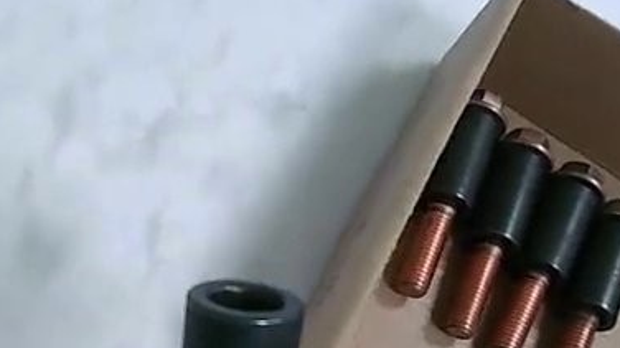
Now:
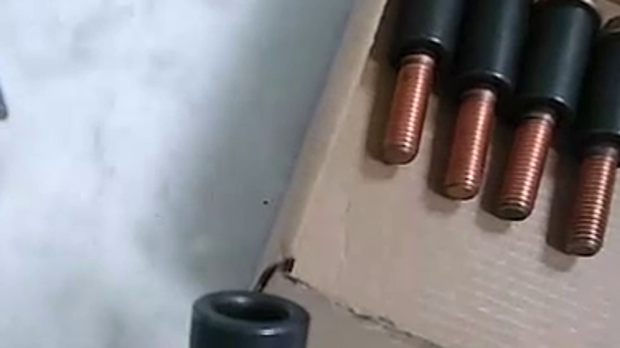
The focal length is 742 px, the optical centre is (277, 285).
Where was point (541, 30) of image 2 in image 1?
[551, 201]
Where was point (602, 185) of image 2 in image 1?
out of view
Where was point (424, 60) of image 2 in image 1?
[447, 210]
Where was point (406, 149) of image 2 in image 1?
[418, 287]
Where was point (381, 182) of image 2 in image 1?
[391, 309]
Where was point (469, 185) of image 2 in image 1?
[466, 329]
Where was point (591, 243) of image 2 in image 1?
out of view
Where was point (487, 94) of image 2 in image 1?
[495, 250]
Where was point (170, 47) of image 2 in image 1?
[229, 156]
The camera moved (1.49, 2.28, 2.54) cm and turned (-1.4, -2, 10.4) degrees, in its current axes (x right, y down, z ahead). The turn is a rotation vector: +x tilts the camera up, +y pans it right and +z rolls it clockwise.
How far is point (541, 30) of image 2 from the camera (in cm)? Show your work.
In image 1: (551, 201)
Lens distortion: small
Without the rotation = (551, 201) rotated by (1.4, 2, -10.4) degrees = (560, 130)
Shift in y = 130 − 30 = 100 px
Pixels from centre = 130 − 285 = -155 px
Depth = (focal length × move down − pixels from centre × move ahead) ÷ shift = (742 × 2.28 − (-155) × 2.54) ÷ 100 = (1691.76 − (-393.7)) ÷ 100 = 2085.46 ÷ 100 = 20.9 cm
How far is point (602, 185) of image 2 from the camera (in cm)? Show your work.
In image 1: out of view, so can't triangulate
Depth ≈ 20.0 cm
